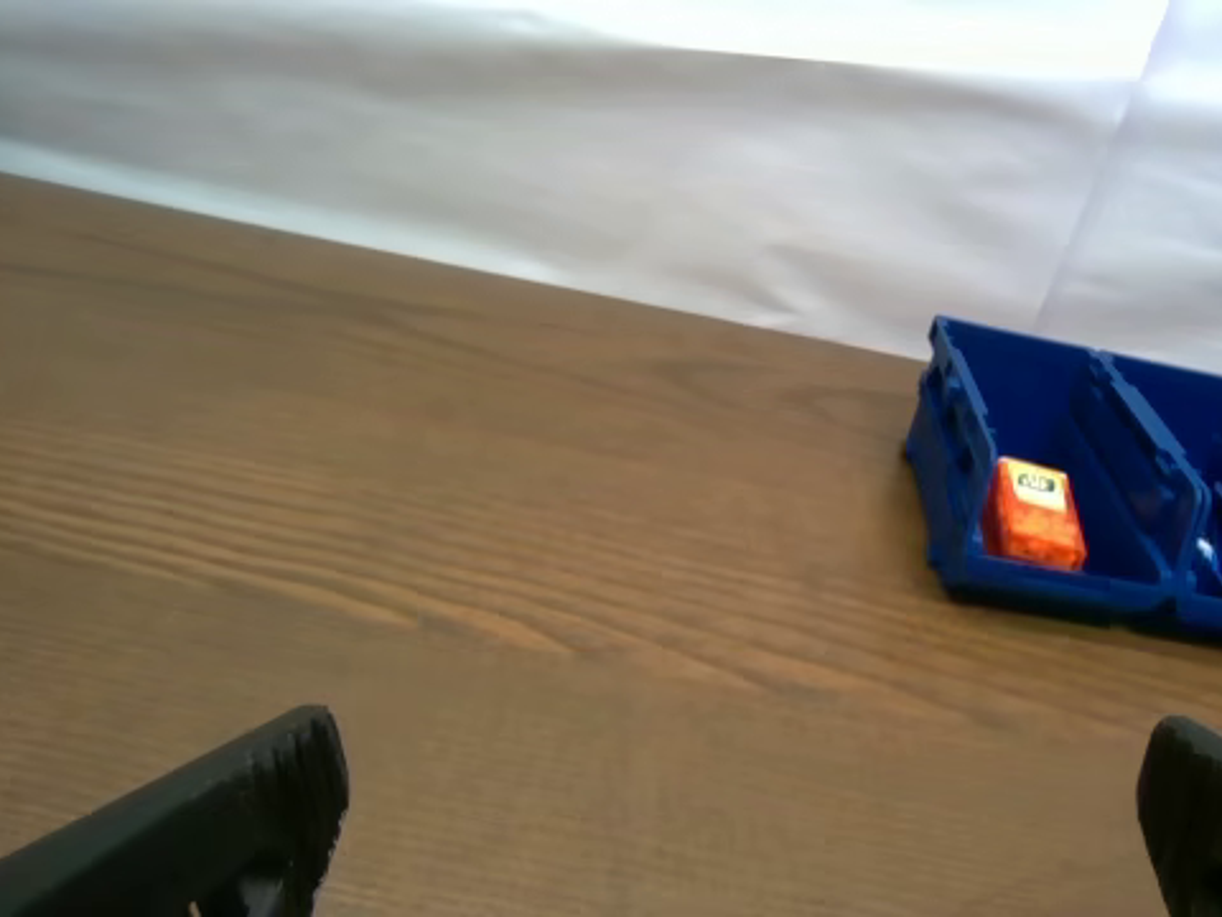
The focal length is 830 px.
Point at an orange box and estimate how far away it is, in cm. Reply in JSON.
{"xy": [1029, 520], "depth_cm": 37.8}
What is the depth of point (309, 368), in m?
0.46
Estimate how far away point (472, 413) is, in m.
0.45
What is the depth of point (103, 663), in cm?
27.8
